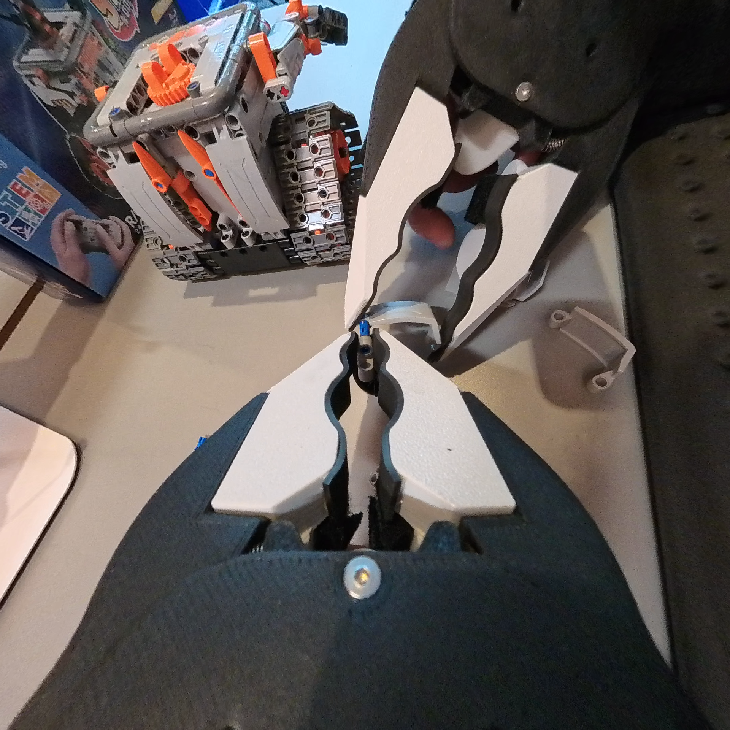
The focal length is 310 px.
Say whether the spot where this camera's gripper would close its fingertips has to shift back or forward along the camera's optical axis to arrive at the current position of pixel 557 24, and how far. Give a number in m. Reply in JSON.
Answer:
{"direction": "back", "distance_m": 0.050}

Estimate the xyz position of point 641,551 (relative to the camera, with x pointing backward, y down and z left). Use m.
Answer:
(-0.134, 0.082, -0.121)

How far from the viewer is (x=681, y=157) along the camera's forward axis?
181 mm

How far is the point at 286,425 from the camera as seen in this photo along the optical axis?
83mm

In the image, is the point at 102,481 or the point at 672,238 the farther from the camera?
the point at 102,481

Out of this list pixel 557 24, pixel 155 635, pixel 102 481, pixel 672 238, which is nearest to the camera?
pixel 155 635

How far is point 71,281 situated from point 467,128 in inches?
12.43

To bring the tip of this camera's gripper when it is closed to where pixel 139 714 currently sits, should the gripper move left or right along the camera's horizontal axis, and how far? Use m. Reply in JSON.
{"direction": "left", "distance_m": 0.027}

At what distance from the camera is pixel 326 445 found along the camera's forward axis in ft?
0.25

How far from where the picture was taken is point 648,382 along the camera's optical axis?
151mm

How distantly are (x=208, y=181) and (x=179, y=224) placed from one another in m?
0.03

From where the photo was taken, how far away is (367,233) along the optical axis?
133 millimetres

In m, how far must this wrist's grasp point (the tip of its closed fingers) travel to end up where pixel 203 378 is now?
0.14

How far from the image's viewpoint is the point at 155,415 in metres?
0.22

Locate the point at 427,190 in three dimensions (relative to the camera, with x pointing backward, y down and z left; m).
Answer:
(-0.126, -0.072, -0.026)

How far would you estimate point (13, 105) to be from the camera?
210 mm

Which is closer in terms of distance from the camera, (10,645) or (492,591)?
(492,591)

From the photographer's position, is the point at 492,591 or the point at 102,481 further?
the point at 102,481

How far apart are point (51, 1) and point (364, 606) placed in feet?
1.37

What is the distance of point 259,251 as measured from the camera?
219mm

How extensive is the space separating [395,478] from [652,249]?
201 mm

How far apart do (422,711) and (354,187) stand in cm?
28.4

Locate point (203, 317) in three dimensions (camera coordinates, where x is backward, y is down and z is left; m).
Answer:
(-0.247, -0.038, 0.130)

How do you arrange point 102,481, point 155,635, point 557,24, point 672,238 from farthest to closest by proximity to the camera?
point 102,481
point 672,238
point 557,24
point 155,635

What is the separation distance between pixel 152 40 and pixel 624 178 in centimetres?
30.3

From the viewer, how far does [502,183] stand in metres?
0.13

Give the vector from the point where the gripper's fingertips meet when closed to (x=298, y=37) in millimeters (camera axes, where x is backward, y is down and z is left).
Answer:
(-29, -178, 40)
